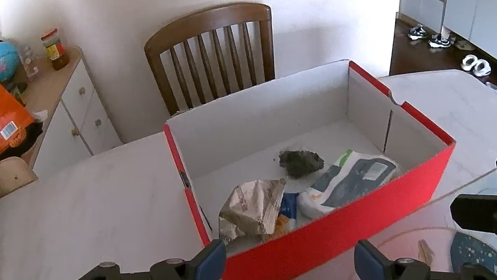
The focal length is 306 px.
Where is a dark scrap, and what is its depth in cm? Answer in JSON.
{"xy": [300, 162], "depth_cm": 39.8}
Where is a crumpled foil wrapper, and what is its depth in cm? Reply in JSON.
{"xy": [251, 209], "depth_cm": 32.3}
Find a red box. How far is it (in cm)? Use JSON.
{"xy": [335, 240], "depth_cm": 29.9}
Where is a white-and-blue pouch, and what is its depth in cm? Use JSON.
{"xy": [351, 182], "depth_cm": 36.5}
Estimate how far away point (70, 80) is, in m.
0.716
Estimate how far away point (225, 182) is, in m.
0.424
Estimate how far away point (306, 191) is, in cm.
38.6
